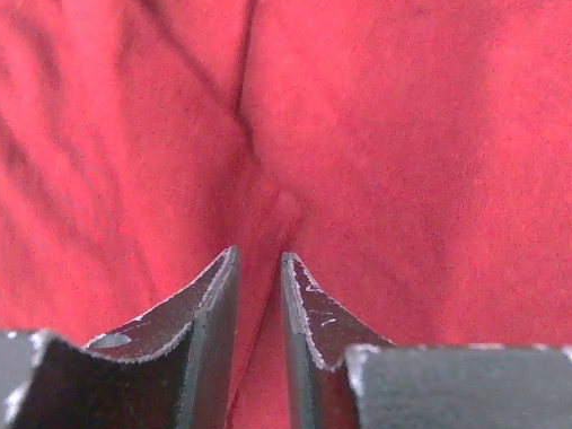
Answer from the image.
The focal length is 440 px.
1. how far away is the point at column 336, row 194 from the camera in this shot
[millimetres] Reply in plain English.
In this image, the depth of the point at column 336, row 194 is roughly 203 millimetres.
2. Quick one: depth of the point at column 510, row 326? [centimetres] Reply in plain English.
From the lens, the point at column 510, row 326 is about 18.9 centimetres away.
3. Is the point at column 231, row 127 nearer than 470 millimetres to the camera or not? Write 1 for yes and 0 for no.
1
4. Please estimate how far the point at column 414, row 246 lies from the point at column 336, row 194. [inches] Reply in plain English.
The actual distance between the point at column 414, row 246 and the point at column 336, row 194 is close to 1.6 inches.
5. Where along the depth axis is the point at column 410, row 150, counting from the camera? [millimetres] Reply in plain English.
The point at column 410, row 150 is at a depth of 201 millimetres.
